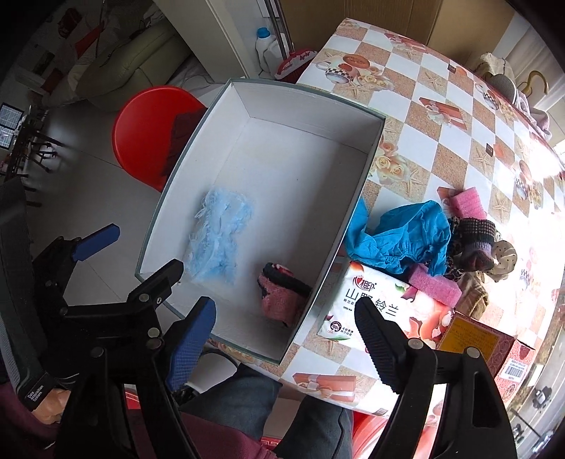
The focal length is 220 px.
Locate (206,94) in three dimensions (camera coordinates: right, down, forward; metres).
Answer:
(-0.339, -0.641, 0.745)

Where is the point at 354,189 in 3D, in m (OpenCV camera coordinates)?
(0.096, -0.071, 0.283)

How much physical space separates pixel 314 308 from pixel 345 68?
0.414 meters

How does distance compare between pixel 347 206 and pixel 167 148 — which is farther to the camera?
pixel 167 148

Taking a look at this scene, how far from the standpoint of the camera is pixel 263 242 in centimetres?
30.0

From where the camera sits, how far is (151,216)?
0.980 meters

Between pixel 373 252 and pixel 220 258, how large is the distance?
0.188 meters

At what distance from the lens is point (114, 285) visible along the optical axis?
3.400 feet

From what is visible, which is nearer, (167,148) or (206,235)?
(206,235)

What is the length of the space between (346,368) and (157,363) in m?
0.281

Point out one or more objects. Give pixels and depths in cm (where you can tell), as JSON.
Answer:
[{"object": "white open box", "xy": [367, 159]}, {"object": "tissue pack", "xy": [381, 300], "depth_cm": 21.1}, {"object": "blue cloth", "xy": [405, 232]}, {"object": "red carton", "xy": [477, 343]}, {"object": "dark cuff", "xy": [289, 280], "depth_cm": 25.8}, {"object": "dark knit sock", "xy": [476, 236]}]

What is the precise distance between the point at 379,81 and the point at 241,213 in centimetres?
33.7

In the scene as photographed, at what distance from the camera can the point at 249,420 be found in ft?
0.898

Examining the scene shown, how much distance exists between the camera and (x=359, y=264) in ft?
0.727

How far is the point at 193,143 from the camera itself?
0.228m

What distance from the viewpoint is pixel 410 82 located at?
0.273 meters

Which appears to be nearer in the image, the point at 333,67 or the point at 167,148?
the point at 333,67

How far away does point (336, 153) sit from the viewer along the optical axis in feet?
0.951
